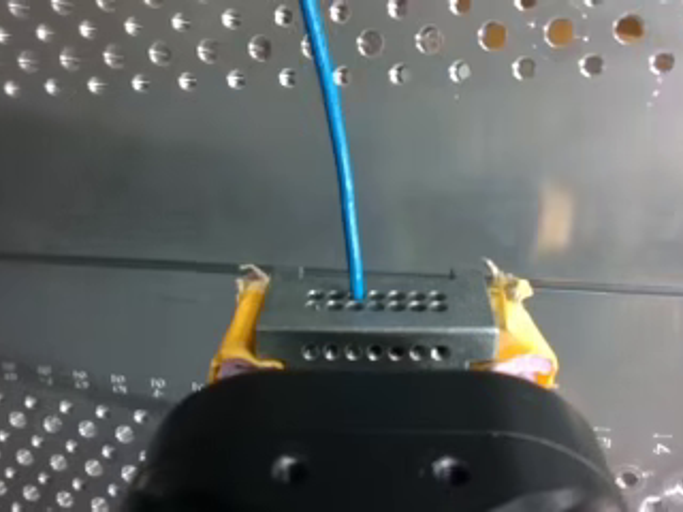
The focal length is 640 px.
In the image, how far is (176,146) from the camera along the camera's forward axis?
0.274 meters

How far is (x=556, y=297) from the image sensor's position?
233 mm

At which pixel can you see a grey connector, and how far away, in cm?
[370, 321], 11.1 cm

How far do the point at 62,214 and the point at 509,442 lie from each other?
274 mm

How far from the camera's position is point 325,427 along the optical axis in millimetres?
78

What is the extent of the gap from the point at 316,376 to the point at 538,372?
0.046 meters

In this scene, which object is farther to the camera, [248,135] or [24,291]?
[24,291]

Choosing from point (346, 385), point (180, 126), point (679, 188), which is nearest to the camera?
point (346, 385)

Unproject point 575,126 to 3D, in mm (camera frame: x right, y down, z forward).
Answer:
(80, -44, 218)

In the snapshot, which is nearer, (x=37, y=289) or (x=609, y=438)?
(x=609, y=438)

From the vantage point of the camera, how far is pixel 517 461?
0.072 meters

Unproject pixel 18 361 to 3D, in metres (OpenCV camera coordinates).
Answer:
(-0.163, 0.054, 0.334)

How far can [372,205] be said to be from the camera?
0.823 feet

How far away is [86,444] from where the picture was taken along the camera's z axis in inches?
12.83

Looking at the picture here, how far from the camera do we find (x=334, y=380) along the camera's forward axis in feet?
0.281

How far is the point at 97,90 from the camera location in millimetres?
281

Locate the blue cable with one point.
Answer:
[336,137]

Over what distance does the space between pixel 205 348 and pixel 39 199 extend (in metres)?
0.103

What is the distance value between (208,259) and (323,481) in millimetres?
220
